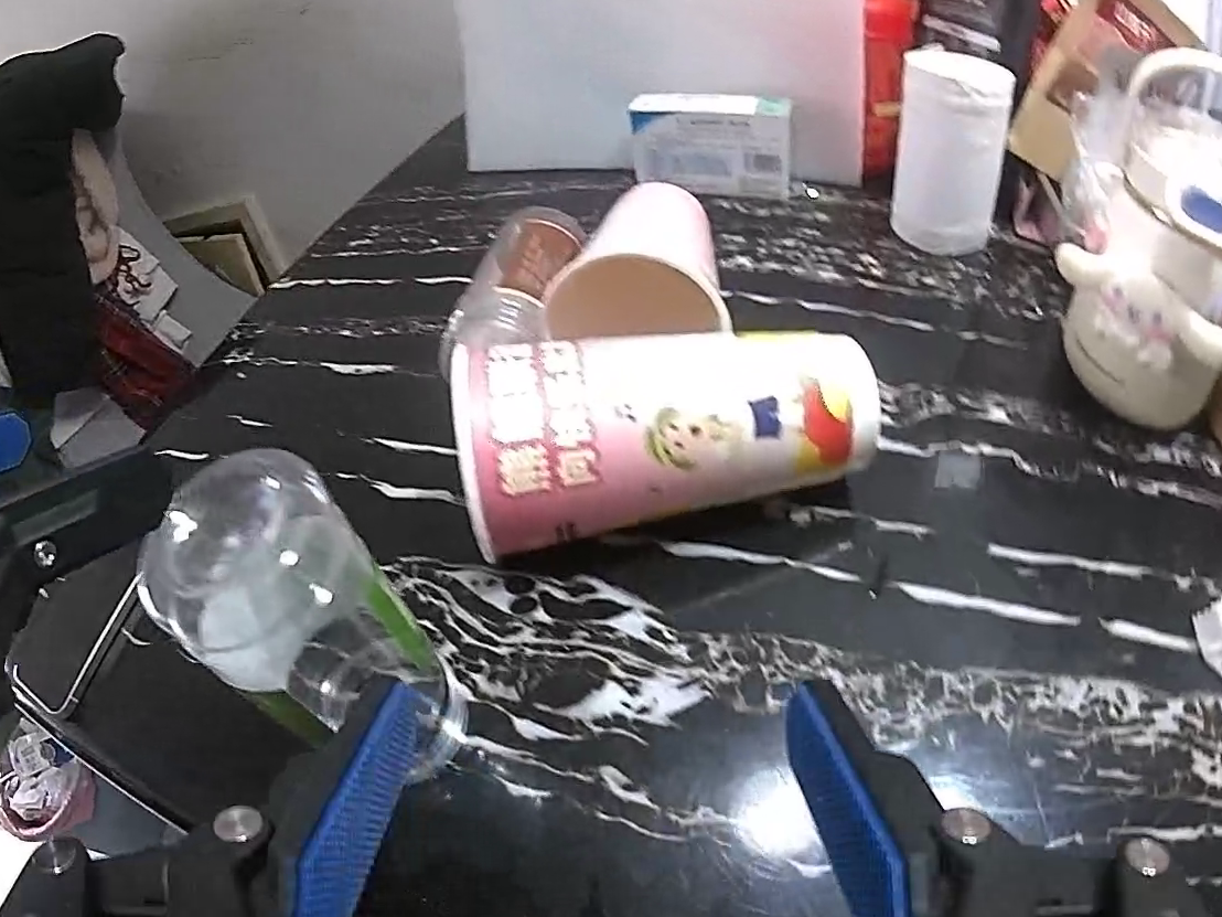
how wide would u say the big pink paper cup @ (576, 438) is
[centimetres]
6.8 centimetres

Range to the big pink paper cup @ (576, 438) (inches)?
9.4 inches

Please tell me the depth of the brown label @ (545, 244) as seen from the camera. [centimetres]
35.6 centimetres

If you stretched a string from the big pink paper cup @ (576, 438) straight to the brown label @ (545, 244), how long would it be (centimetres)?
17.0 centimetres

